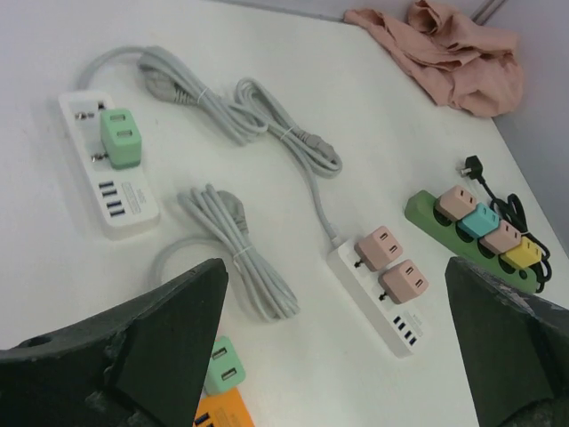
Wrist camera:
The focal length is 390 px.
**Question:** Sorting the orange plastic power strip and the green plug near 121,135 by pixel x in ascending order, which comes first, the green plug near 121,135 or the orange plastic power strip?
**Answer:** the green plug

**Question:** If the photo is rotated 180 degrees, on which side of the green plug near 121,135 does the orange plastic power strip appear, left or right?
**Answer:** left

**Question:** Suppose the picture were reflected as in a mirror. Where would the gripper sit relative to the mint-green USB plug near 225,375, right or left?
**Answer:** left

